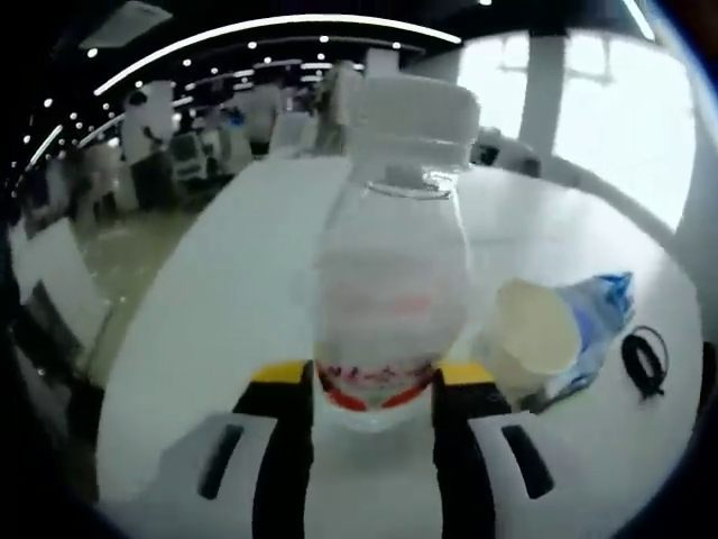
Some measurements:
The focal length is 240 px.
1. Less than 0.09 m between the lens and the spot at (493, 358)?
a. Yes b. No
b
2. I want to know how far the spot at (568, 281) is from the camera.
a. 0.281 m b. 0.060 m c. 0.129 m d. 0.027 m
a
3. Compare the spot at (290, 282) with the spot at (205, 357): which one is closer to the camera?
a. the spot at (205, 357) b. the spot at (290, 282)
a
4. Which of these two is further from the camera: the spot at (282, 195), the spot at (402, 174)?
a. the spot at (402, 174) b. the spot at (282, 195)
b
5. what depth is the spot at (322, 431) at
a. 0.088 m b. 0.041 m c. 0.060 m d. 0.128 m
d
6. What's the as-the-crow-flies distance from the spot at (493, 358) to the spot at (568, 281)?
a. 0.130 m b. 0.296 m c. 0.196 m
b
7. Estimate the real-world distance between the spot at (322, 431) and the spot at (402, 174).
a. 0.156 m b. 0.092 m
a
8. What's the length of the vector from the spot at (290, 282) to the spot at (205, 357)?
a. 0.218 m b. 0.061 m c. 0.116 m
c
